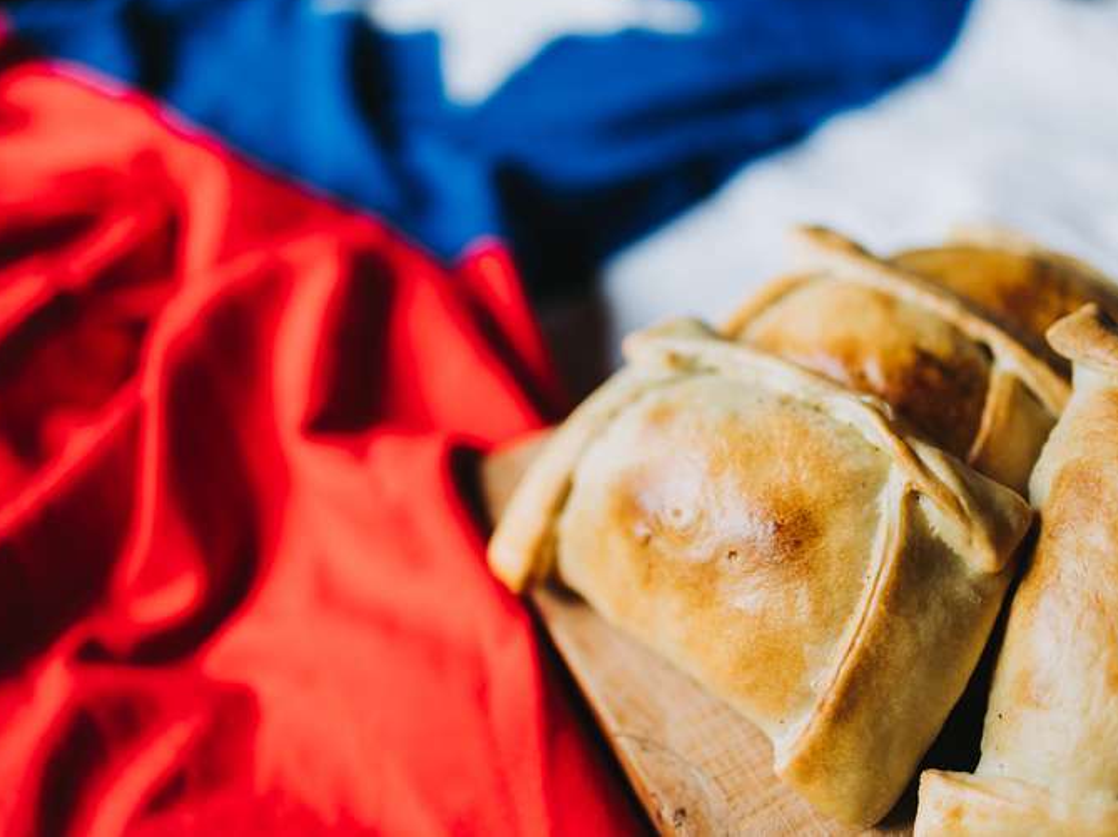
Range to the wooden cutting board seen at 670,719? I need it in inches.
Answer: 15.6 in, roughly.
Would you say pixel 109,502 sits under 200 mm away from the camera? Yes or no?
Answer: No
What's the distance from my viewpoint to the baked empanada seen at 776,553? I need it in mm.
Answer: Roughly 348 mm.
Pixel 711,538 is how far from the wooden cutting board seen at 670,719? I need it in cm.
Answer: Somewhere around 6.7 cm.
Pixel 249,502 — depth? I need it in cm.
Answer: About 50.7 cm from the camera.
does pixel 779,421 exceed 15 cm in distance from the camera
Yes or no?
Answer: Yes
